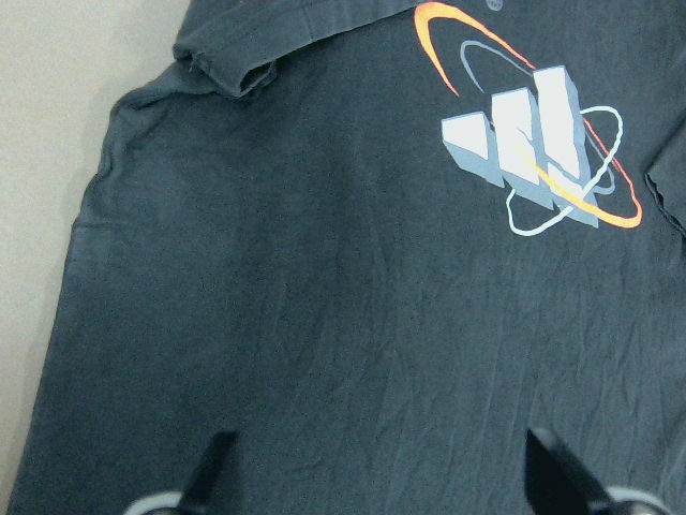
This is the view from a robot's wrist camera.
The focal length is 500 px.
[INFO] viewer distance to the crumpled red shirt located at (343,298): can't see any crumpled red shirt
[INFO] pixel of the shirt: (322,268)
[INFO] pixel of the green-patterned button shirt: can't see any green-patterned button shirt
